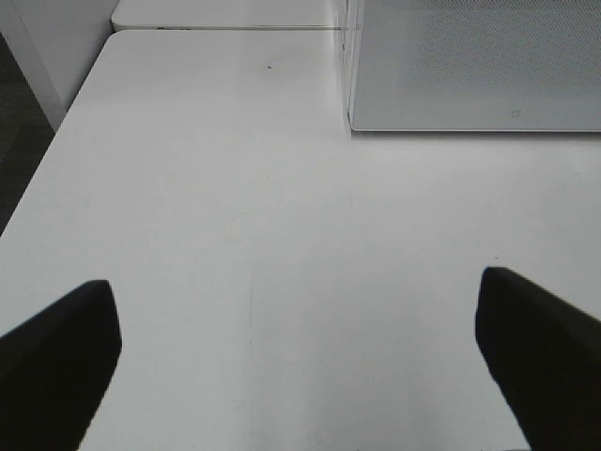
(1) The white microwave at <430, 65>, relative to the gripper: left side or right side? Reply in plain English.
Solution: That's right.
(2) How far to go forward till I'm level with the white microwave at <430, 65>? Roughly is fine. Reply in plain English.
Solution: 38cm.
